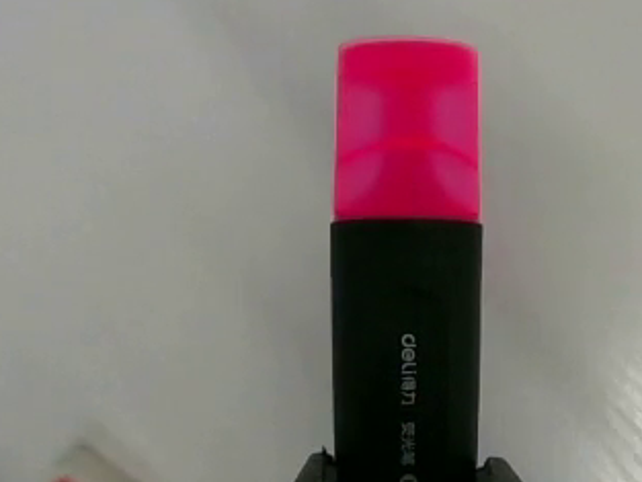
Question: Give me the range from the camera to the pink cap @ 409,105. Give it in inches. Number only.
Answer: 5.5

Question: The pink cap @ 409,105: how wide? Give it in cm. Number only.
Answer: 2.5

